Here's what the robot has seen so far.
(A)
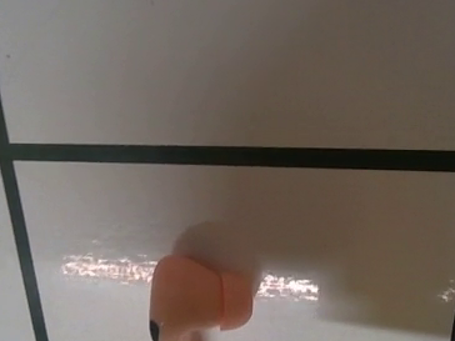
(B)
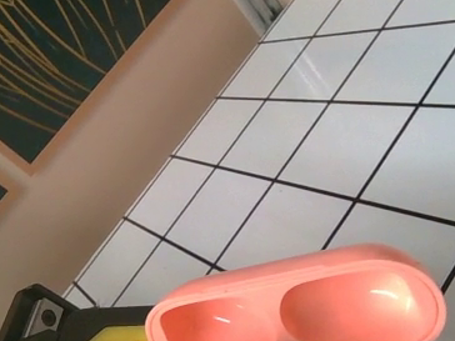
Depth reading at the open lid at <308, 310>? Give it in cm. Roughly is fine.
9 centimetres
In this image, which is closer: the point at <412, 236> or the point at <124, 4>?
the point at <412, 236>
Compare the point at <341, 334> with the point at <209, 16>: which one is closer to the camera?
the point at <341, 334>
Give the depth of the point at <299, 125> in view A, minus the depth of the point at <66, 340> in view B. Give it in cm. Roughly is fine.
-4 centimetres
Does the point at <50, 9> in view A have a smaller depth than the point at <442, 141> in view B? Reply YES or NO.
YES
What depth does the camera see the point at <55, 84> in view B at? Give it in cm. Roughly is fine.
63 centimetres
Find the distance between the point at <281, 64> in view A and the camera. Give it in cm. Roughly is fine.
9 centimetres
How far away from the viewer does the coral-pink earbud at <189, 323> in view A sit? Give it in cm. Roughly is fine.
10 centimetres
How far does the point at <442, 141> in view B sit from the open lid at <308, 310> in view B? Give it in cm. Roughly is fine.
33 centimetres
